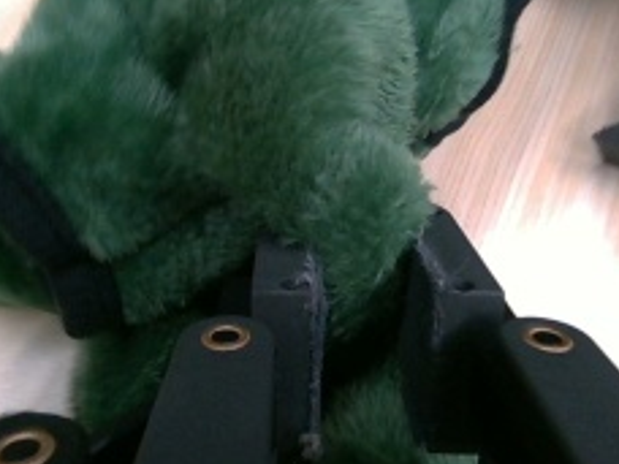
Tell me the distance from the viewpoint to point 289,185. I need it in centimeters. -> 9.1 centimeters
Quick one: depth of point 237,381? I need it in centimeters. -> 6.4 centimeters
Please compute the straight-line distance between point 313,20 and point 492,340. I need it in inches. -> 2.1 inches
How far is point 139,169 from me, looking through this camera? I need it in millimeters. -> 97 millimeters
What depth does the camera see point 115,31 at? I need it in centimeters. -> 9.7 centimeters
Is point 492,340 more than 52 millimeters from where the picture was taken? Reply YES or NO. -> YES
